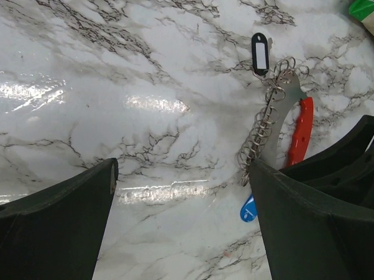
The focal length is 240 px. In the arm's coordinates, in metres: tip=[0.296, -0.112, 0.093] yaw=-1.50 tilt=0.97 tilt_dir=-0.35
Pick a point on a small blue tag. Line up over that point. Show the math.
Small blue tag: at (246, 209)
Where the gripper would land: (140, 153)
Offset right in the picture ~ 0.128 m
Offset up in the picture ~ -0.073 m
Picture right, in the arm's axes = (cos(yaw), sin(yaw)) = (cos(-1.50), sin(-1.50)) = (0.071, -0.997)
Picture up, in the arm's axes = (-sin(yaw), cos(yaw)) = (0.997, 0.071)
Move = offset right * picture right + offset up * picture up = 0.128 * (0.071, -0.997) + (-0.073) * (0.997, 0.071) = (-0.064, -0.133) m
Target = tip + move = (0.296, -0.112) + (-0.064, -0.133) = (0.232, -0.245) m
Length of the move = sqrt((-0.064)**2 + (-0.133)**2) = 0.148 m
Lined up before the move (within 0.02 m)? 0.148 >= 0.02, so no
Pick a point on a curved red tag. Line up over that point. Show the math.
Curved red tag: at (301, 131)
Where the gripper would land: (140, 153)
Offset right in the picture ~ 0.214 m
Offset up in the picture ~ 0.018 m
Picture right, in the arm's axes = (cos(yaw), sin(yaw)) = (cos(-1.50), sin(-1.50)) = (0.071, -0.997)
Picture up, in the arm's axes = (-sin(yaw), cos(yaw)) = (0.997, 0.071)
Move = offset right * picture right + offset up * picture up = 0.214 * (0.071, -0.997) + 0.018 * (0.997, 0.071) = (0.033, -0.212) m
Target = tip + move = (0.296, -0.112) + (0.033, -0.212) = (0.329, -0.324) m
Length of the move = sqrt(0.033**2 + (-0.212)**2) = 0.215 m
Lined up before the move (within 0.02 m)? 0.215 >= 0.02, so no
